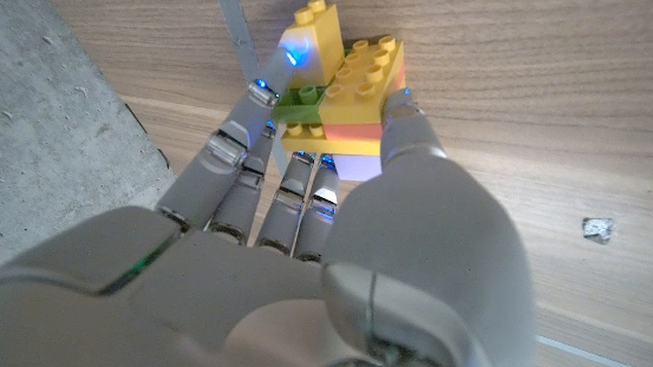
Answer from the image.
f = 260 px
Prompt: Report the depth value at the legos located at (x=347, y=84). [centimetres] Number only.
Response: 13.5

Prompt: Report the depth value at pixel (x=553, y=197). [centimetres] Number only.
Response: 19.1

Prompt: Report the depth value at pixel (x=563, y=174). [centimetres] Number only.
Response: 17.7

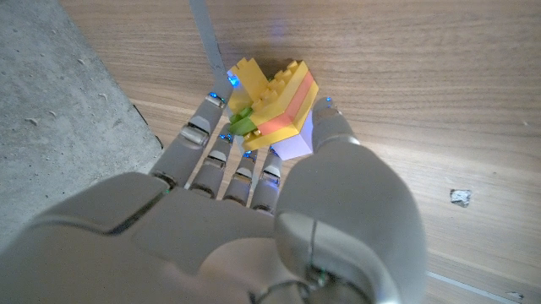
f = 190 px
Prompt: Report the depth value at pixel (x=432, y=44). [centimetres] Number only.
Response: 12.5

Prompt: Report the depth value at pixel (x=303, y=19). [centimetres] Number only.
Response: 14.4

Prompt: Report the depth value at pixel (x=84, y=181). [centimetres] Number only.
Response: 30.3

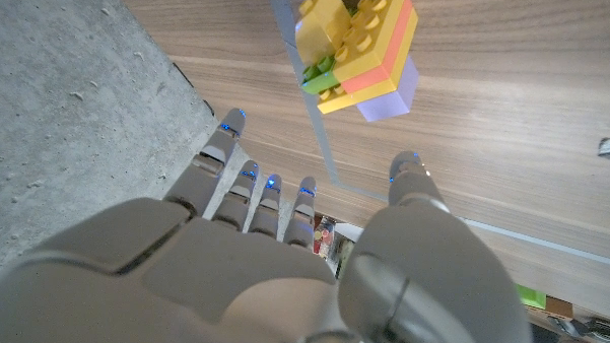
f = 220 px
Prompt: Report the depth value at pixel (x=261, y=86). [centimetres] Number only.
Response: 29.8

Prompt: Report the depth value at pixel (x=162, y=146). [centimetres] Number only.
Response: 36.0

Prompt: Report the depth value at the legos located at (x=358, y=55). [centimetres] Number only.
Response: 13.2

